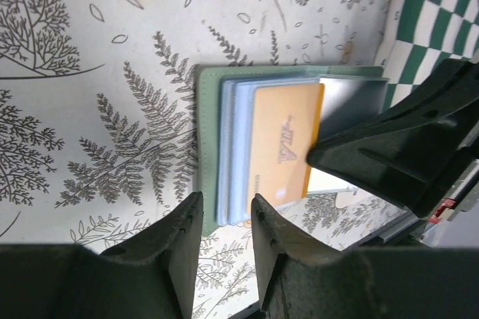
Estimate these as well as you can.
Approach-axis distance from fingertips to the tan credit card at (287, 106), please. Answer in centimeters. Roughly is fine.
6 cm

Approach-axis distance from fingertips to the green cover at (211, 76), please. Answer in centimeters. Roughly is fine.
5 cm

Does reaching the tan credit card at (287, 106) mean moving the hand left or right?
right

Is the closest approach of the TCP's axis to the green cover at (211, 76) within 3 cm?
no

